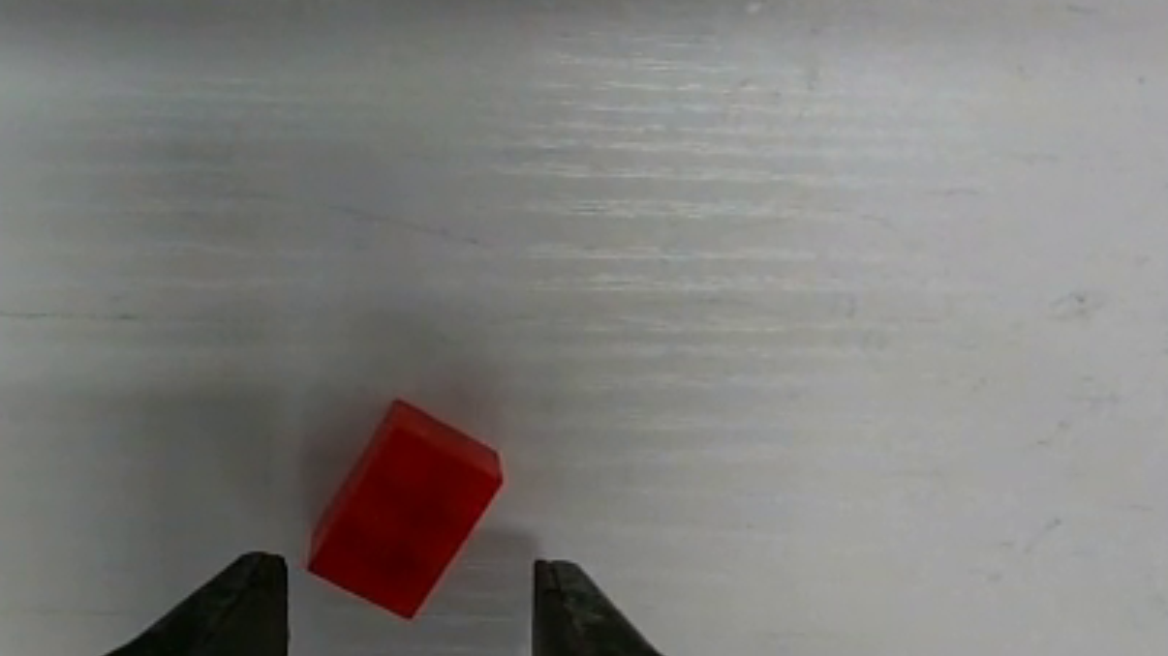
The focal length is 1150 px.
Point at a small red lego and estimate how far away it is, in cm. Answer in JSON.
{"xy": [419, 489], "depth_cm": 14.7}
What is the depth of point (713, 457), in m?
0.154
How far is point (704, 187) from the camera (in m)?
0.140
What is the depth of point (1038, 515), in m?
0.160
